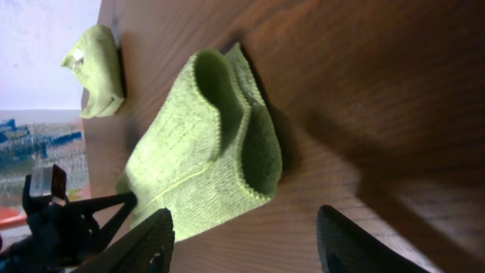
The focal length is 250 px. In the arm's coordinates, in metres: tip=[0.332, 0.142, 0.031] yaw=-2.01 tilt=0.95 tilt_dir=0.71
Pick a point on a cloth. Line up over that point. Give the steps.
Cloth: pixel (209, 129)
Going straight down, the gripper lands at: (311, 201)
Gap right in the picture ≈ -0.056 m
Gap up in the picture ≈ 0.033 m
Picture right, in the arm's axes = (cos(yaw), sin(yaw)) = (cos(-2.01), sin(-2.01)) = (-0.425, -0.905)
Picture up, in the arm's axes = (-sin(yaw), cos(yaw)) = (0.905, -0.425)
Move = gap right × picture right + gap up × picture up = -0.056 × (-0.425, -0.905) + 0.033 × (0.905, -0.425) = (0.054, 0.037) m
Target = tip + move = (0.332, 0.142) + (0.054, 0.037) = (0.386, 0.179) m
Length of the move = √(0.054² + 0.037²) = 0.065 m
Lined up before the move (within 0.02 m)? 0.065 ≥ 0.02, so no
